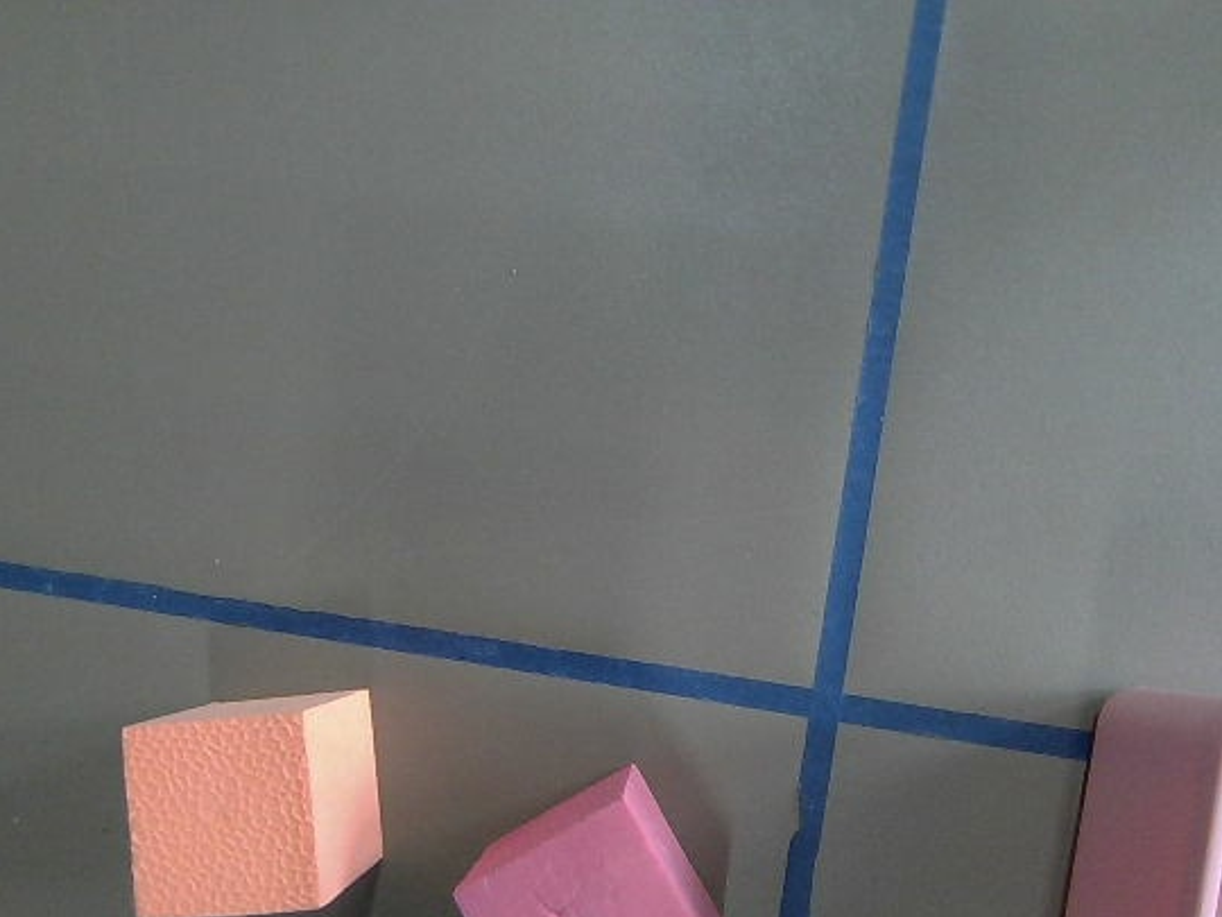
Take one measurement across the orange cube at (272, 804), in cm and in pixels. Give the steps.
Physical size ≈ 7.9 cm
Edge pixels: (129, 817), (375, 796)
Size in pixels = sqrt((375 - 129)^2 + (817 - 796)^2) = 247 px
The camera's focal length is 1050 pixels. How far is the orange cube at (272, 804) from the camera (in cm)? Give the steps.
Distance = focal length * physical size / size in pixels = 1050 * 7.9 / 247 = 33.6 cm
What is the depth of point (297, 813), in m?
0.317
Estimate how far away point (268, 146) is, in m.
0.387
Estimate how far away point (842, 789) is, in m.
0.357
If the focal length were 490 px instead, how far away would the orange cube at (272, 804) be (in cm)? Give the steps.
Distance = focal length * physical size / size in pixels = 490 * 7.9 / 247 = 15.7 cm
